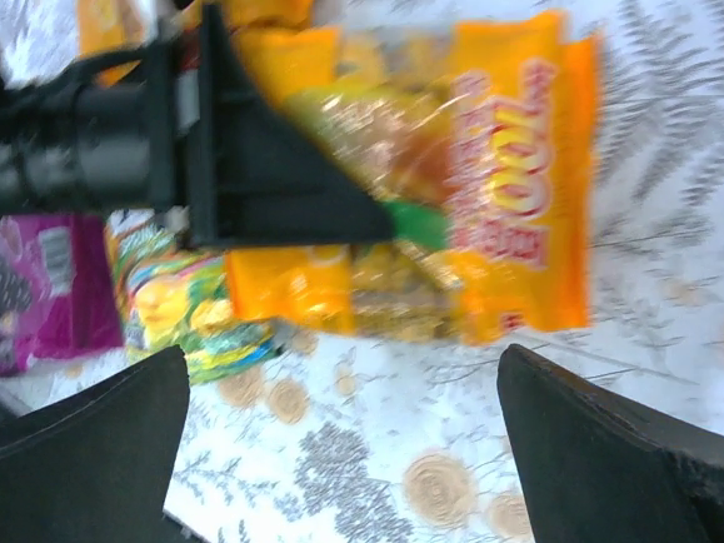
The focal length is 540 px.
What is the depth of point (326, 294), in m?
0.239
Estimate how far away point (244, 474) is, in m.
0.351
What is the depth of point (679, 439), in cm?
8.0
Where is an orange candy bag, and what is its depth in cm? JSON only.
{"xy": [452, 116], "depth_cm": 21.5}
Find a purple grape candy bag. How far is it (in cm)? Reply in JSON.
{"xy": [33, 304], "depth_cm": 37.4}
